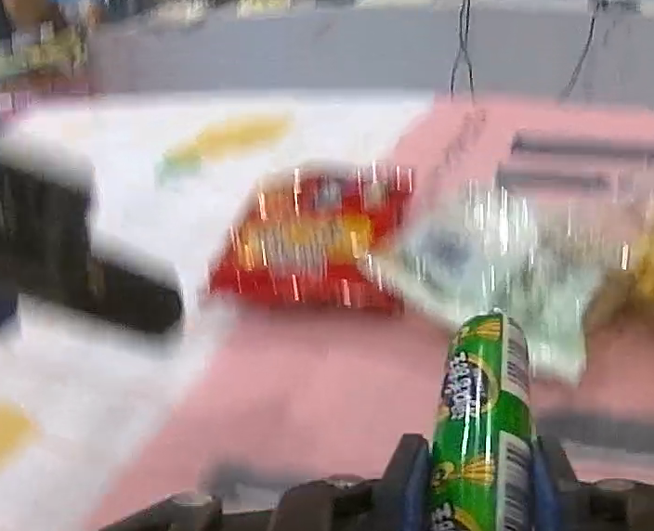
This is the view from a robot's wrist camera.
- the depth at point (280, 167) (inches)?
- 17.9 inches
- the depth at point (544, 143) (inches)?
- 16.9 inches
- the depth at point (317, 358) (inches)?
- 10.8 inches
- the depth at point (300, 227) (inches)?
- 12.6 inches
